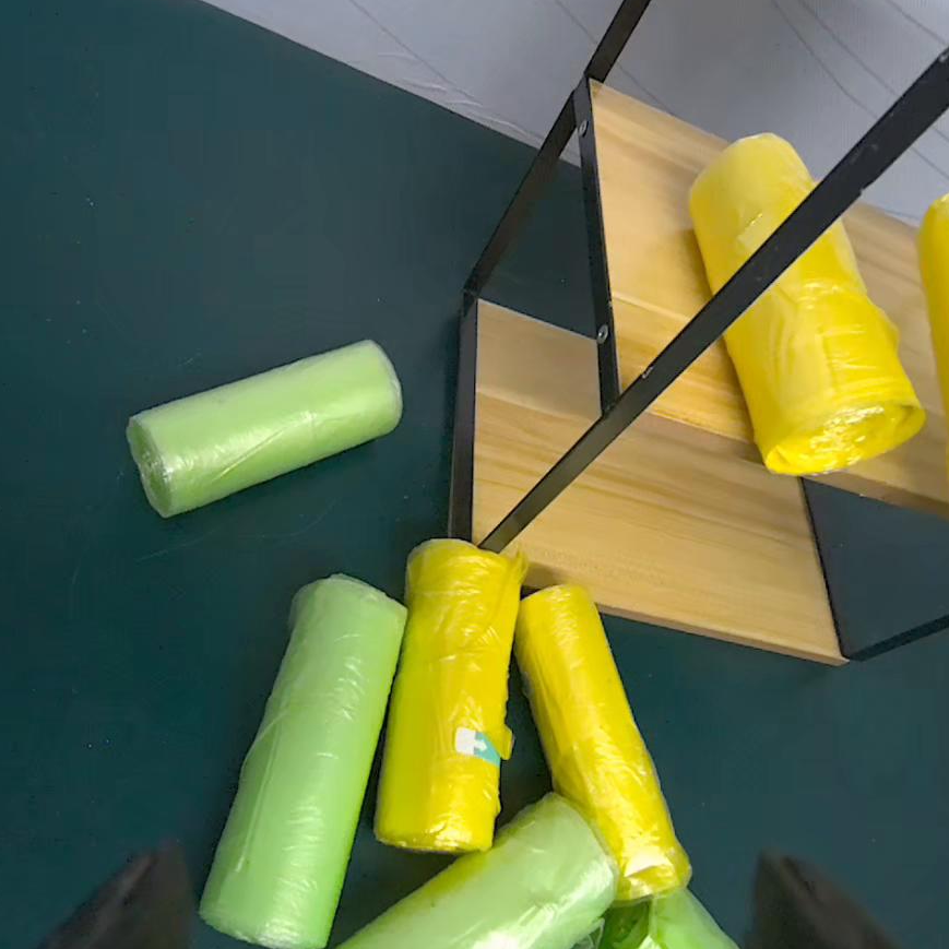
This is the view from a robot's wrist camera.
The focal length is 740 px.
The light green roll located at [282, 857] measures 5 cm across.
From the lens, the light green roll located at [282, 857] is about 29 cm away.
